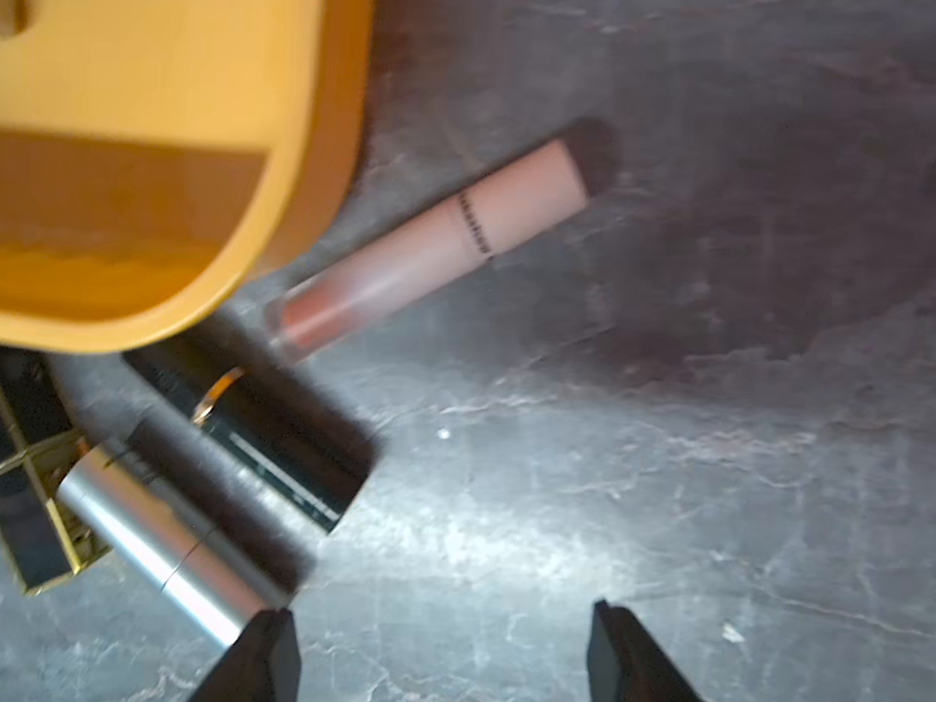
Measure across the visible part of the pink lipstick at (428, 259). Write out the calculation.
Real size ~ 1.8 cm
Endpoints: (407, 222), (443, 285)
Size in pixels = sqrt((443 - 407)**2 + (285 - 222)**2) = 73 px
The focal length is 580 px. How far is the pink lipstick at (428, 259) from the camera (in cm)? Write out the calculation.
Depth = focal length * real size / size in pixels = 580 * 1.8 / 73 = 14.3 cm
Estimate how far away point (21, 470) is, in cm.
17.4
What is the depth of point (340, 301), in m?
0.158
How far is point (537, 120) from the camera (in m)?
0.158
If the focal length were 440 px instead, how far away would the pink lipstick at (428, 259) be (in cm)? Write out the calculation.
Depth = focal length * real size / size in pixels = 440 * 1.8 / 73 = 10.8 cm
